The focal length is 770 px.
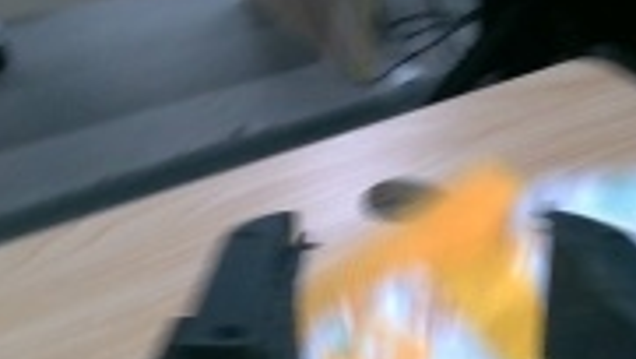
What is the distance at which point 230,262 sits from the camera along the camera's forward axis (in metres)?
0.10

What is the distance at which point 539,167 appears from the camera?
0.50m

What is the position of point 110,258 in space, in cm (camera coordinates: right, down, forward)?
(-11.6, 4.5, 43.2)

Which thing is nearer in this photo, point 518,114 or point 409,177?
point 409,177

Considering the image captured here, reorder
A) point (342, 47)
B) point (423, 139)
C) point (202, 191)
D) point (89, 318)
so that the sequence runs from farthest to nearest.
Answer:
point (342, 47)
point (423, 139)
point (202, 191)
point (89, 318)

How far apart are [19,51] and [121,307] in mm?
1636

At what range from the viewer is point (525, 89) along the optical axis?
58.7 cm

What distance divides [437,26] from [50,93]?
0.97 meters

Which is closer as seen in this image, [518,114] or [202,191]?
[202,191]

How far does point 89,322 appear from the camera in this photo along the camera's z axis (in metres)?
0.39

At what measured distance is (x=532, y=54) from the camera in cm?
123.9

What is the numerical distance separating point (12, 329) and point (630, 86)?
47.2cm

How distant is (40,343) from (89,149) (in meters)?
1.21

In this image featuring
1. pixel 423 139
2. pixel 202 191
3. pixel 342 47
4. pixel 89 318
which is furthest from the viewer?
pixel 342 47

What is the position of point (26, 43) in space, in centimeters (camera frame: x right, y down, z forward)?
(-70.5, -32.5, 189.7)

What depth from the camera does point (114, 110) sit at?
1657mm

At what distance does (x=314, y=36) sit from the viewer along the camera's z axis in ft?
6.16

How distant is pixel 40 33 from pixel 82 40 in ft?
0.37

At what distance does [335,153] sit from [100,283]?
18.0cm

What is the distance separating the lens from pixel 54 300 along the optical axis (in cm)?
40.5

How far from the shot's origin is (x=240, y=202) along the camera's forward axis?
1.554 ft

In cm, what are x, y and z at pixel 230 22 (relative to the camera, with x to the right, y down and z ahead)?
(-22.4, -40.0, 200.9)
